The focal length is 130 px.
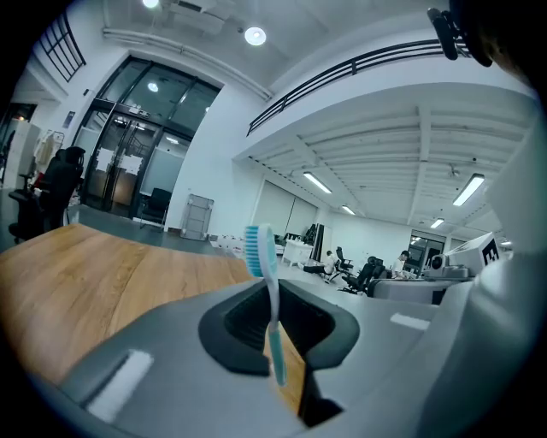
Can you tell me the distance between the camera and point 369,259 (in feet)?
8.646

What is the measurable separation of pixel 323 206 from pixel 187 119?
6538mm

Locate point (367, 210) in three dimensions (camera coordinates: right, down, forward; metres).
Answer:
(4.054, -0.279, 4.828)

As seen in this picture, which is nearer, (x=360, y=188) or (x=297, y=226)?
(x=360, y=188)

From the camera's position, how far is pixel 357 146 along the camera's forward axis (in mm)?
1814

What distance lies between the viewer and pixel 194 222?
118.73 inches

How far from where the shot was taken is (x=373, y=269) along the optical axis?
2.521 metres

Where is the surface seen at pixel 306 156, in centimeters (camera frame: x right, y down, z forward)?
(66.0, -120.9, 235.8)

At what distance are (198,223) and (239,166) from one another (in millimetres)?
1992

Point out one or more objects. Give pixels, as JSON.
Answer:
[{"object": "toothbrush", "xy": [274, 312]}]

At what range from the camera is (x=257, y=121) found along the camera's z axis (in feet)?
10.538

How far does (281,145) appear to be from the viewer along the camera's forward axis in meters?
2.606

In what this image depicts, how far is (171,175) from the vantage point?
9.373 ft

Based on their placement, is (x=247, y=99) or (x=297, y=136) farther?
(x=247, y=99)

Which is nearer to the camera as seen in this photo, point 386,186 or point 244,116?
point 386,186

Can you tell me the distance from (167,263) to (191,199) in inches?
119.35

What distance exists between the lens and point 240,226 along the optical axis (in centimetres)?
388.3

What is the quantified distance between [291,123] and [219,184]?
2.522 meters
